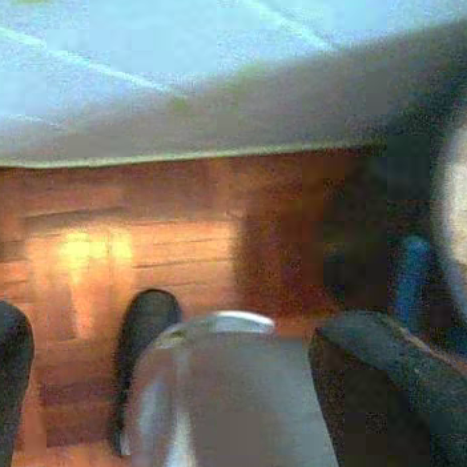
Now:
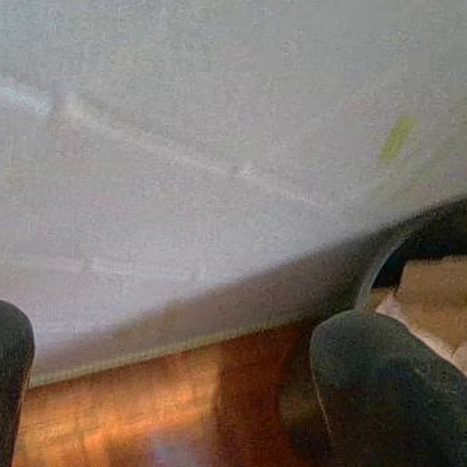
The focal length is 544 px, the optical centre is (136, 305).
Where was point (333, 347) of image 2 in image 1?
on the gripper
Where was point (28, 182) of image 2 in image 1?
out of view
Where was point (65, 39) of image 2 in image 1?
out of view
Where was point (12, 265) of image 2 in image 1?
out of view
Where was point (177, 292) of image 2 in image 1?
[257, 54]
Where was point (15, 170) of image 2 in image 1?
out of view
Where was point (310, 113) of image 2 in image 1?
out of view
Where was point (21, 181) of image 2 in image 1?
out of view
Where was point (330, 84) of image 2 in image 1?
out of view
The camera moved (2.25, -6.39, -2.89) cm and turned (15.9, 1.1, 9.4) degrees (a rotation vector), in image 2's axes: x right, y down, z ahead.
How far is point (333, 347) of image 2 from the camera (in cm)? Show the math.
In image 1: it moves with the camera, so can't triangulate
Depth ~ 9.4 cm
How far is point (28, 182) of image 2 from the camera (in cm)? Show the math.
In image 1: out of view, so can't triangulate
Depth ~ 22.0 cm
